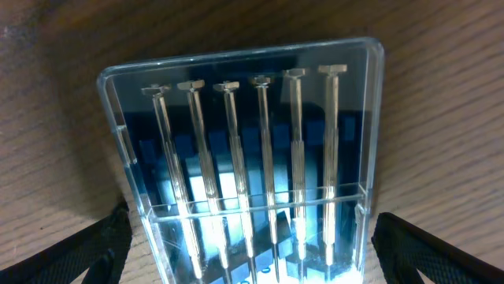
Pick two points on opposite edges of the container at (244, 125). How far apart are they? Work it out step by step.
Physical span ≈ 8.7 cm
Edges: (122, 160), (374, 160)
Apparent span = 374 − 122 = 252 px
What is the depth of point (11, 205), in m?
0.09
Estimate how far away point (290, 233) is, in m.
0.10
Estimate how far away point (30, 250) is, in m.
0.10
